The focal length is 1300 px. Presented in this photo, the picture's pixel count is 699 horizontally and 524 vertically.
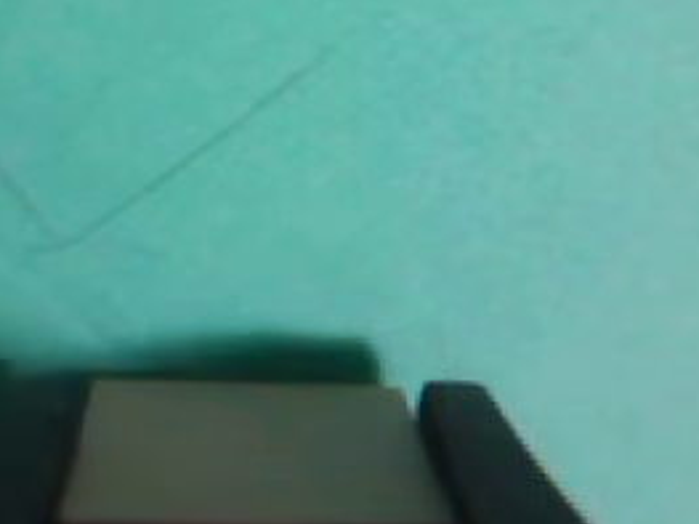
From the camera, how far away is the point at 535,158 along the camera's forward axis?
0.424ft

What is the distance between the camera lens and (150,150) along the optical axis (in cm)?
12.3

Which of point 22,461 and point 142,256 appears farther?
point 142,256

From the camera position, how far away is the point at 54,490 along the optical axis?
0.319ft

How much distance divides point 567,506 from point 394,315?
36 millimetres

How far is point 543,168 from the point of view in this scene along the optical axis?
130mm

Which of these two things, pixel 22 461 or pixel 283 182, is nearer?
pixel 22 461

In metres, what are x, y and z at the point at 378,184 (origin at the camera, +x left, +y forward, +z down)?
(-0.003, 0.128, -0.007)

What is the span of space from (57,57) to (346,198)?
0.102 feet

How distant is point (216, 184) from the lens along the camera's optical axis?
125 mm

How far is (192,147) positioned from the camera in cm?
12.4

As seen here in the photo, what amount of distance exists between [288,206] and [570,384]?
1.36 inches

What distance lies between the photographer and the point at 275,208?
127 millimetres

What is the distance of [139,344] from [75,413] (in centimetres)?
1.7

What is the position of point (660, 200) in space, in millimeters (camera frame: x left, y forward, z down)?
(-31, 133, -6)

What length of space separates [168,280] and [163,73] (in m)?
0.020

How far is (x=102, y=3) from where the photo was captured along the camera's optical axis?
0.119 m

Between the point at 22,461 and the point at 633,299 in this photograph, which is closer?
the point at 22,461

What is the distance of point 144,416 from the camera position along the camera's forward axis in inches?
4.41

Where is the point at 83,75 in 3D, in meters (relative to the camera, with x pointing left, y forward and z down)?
(0.025, 0.120, -0.017)
